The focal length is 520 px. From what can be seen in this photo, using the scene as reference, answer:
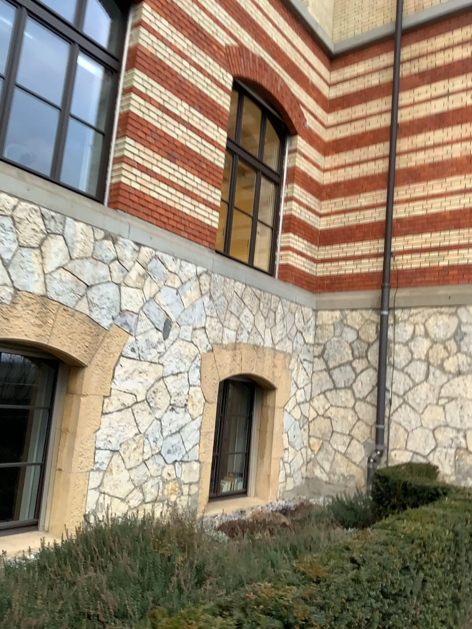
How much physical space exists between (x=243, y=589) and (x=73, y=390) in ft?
11.2

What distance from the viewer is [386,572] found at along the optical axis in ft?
7.49

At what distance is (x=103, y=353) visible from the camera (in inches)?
193

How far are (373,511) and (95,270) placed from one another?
3.41 meters

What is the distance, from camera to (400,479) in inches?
187

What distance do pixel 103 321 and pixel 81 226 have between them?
920 mm

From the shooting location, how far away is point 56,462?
4.81 metres

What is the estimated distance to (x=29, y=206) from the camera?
433cm

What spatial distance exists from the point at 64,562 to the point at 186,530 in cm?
79

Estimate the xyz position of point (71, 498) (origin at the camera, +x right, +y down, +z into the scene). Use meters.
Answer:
(-1.49, 1.74, 4.73)

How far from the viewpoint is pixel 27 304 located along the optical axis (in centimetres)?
432

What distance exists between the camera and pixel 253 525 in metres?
4.45

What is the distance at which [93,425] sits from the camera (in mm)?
4859

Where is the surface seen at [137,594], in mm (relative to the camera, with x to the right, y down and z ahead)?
(-498, 1468, 2660)

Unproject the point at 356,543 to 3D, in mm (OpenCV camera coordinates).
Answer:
(569, 1104, 2439)

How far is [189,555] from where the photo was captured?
10.3ft
